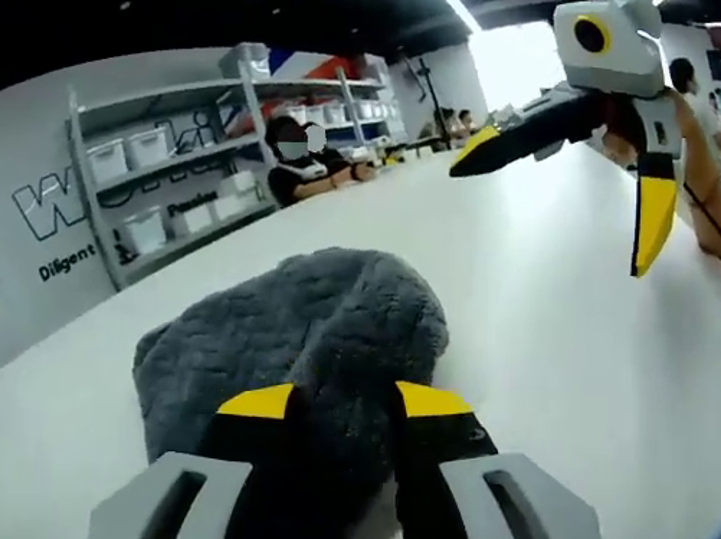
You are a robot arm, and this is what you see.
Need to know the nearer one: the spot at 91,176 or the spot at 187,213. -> spot at 91,176
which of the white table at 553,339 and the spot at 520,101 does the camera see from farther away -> spot at 520,101
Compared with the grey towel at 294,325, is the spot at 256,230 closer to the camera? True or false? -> false
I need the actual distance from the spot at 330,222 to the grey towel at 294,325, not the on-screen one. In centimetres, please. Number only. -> 56
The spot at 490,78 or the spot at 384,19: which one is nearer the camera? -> spot at 384,19
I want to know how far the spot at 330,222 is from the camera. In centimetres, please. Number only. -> 72
